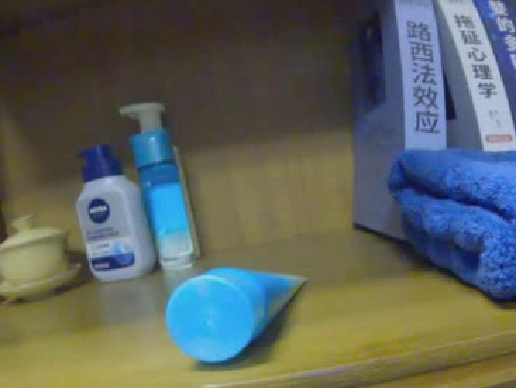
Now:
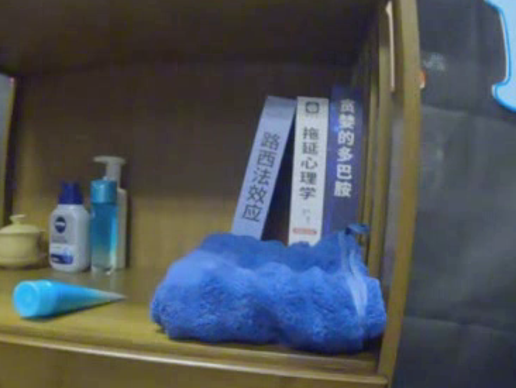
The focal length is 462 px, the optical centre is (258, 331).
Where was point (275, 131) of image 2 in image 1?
[419, 20]
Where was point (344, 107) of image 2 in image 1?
out of view
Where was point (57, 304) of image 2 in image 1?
[264, 308]
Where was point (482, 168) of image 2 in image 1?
out of view
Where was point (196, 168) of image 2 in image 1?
[261, 103]
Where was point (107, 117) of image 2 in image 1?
[112, 63]
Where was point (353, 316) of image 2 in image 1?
out of view
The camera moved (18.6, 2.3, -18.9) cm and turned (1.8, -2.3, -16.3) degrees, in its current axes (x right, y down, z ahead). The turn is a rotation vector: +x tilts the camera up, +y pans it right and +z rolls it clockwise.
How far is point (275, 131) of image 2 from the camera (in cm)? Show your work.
In image 1: (419, 20)
Lens distortion: too large to triangulate
Depth by eye: about 45.2 cm
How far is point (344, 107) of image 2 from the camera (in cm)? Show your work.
In image 1: out of view, so can't triangulate
Depth by eye: about 42.9 cm
